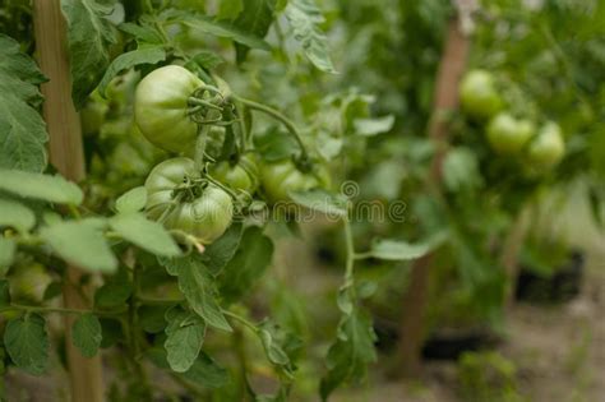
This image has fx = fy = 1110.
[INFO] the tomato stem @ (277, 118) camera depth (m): 0.946
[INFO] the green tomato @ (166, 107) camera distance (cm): 82.9
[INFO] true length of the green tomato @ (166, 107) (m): 0.062
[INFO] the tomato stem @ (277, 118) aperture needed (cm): 0.5
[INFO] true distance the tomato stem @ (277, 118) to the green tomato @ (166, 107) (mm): 142
